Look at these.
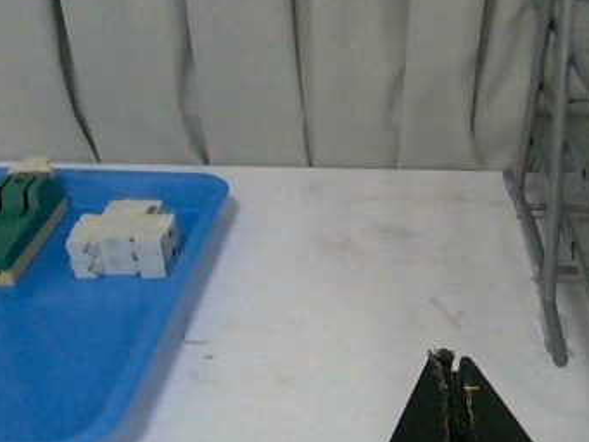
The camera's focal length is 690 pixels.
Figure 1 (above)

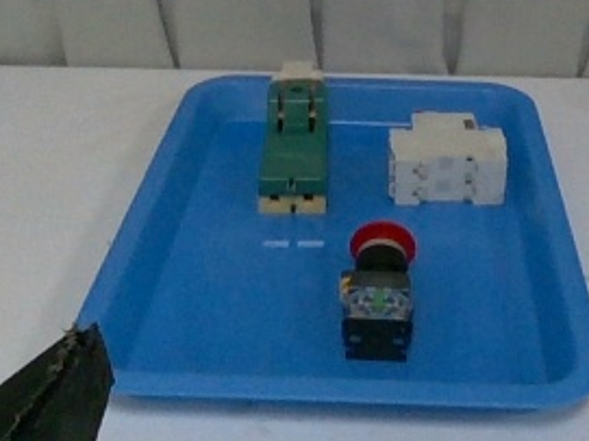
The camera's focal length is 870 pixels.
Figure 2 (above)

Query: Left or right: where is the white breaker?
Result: Right
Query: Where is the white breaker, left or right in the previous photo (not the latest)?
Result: Left
